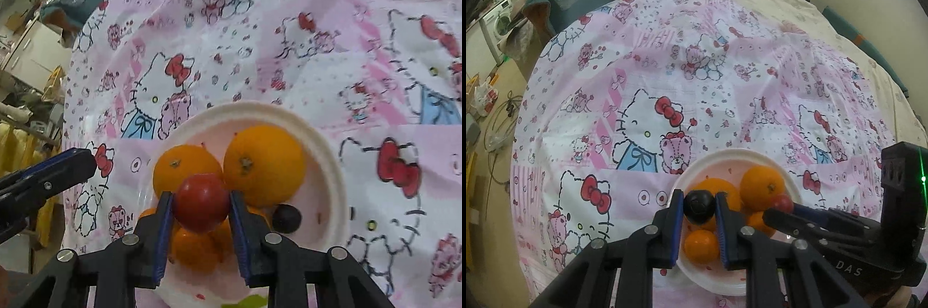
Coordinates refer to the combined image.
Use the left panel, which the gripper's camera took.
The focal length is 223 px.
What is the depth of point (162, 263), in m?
0.074
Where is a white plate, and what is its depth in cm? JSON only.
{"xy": [323, 148], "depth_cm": 14.5}
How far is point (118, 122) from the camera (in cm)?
29.4
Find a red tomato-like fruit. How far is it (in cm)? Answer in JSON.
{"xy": [200, 202], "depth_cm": 10.8}
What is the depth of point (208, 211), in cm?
10.8
